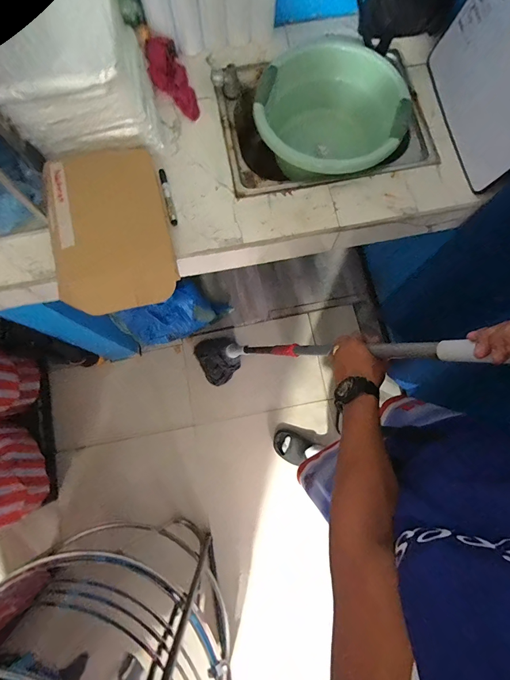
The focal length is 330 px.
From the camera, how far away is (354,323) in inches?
60.59

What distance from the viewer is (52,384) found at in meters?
1.39

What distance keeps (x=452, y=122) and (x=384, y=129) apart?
6.00 inches

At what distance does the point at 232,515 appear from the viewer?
1422 mm

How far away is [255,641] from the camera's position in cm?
128.2

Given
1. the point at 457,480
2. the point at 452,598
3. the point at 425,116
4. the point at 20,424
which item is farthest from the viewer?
the point at 20,424

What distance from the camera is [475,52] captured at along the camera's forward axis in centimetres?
71.3

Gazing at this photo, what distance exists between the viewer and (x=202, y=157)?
77.5 cm

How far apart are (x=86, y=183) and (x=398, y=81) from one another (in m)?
0.73

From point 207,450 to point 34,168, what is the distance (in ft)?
3.81

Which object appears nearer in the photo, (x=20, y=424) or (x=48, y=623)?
(x=48, y=623)

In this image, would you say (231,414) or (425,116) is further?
(231,414)

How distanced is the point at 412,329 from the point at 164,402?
108.9 centimetres

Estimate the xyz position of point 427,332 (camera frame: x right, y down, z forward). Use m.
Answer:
(0.667, -0.030, 1.288)

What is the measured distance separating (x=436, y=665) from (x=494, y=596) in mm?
59

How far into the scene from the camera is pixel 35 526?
4.469 feet

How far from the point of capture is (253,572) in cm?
136.8

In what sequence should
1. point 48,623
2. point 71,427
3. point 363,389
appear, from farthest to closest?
point 71,427 > point 48,623 > point 363,389

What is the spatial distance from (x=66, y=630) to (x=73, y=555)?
12.69 inches

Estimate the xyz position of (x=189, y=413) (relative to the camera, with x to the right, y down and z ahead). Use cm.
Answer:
(-29.0, 32.3, 146.5)

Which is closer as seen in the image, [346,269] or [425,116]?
[425,116]

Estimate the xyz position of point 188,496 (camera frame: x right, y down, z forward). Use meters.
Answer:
(-0.283, 0.668, 1.417)

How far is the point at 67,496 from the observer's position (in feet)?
4.31
